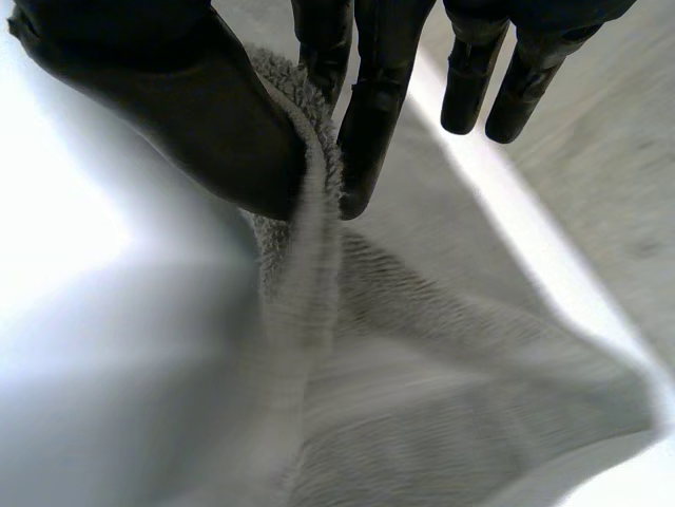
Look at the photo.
Tell me the distance from the viewpoint to pixel column 645, row 216.
0.543m
what is distance of pixel column 673, row 357 to the camera
0.522m
Pixel column 551, row 285 is how far from the camera?
0.473m
